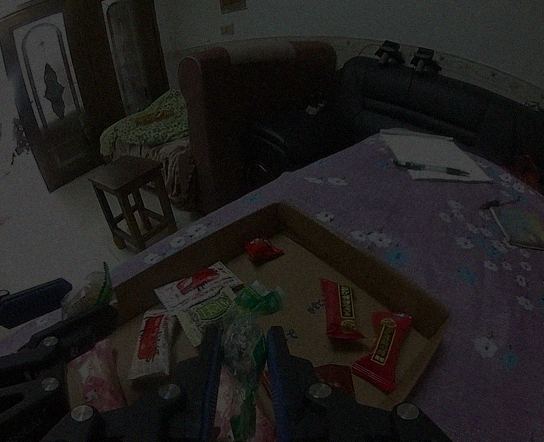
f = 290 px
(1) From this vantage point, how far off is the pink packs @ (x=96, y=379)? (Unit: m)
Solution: About 0.16 m.
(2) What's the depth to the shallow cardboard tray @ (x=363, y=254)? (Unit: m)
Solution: Looks like 0.23 m.
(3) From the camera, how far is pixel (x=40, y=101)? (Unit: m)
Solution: It's roughly 1.89 m from the lens.
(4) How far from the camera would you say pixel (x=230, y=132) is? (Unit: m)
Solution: That's 1.30 m.
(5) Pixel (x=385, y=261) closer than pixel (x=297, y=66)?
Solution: yes
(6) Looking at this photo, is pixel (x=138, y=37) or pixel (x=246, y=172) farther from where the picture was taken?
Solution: Pixel (x=138, y=37), by depth.
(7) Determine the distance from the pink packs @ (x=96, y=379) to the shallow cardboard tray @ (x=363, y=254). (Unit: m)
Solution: They're about 0.23 m apart.
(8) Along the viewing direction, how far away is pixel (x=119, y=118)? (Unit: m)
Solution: I'd estimate 2.62 m.
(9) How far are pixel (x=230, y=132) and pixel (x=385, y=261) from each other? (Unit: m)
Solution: Straight line: 1.16 m.
